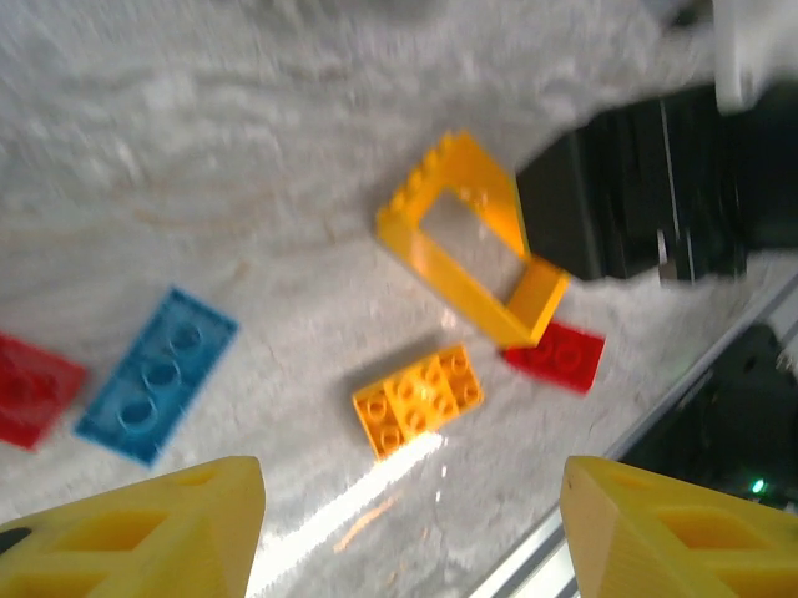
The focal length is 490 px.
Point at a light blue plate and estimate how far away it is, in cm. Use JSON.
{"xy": [156, 374], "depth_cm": 18.8}
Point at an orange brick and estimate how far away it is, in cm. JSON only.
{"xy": [418, 399], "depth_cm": 23.2}
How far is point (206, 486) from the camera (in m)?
0.076
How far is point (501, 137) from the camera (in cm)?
29.9
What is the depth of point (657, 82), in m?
0.368
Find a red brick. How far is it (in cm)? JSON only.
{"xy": [555, 355], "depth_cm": 26.9}
